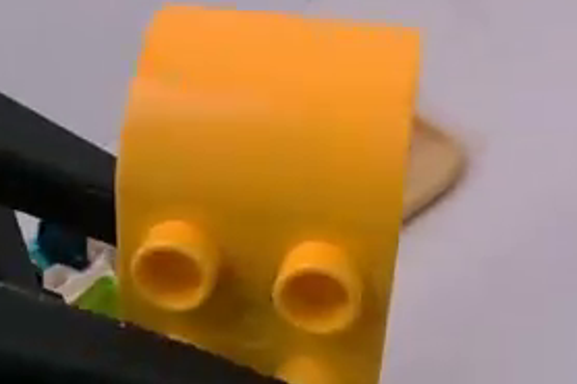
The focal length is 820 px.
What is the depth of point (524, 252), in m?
0.401
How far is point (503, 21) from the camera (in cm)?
59.5
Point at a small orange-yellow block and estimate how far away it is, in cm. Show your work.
Pixel: (262, 162)
Endpoints: (117, 216), (395, 249)
Size in pixels = √((395 - 117)² + (249 - 216)²) = 280 px
Actual size ≈ 3.1 cm
Depth = focal length · actual size / size in pixels = 820 · 3.1 / 280 = 9.1 cm
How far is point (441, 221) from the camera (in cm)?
45.4
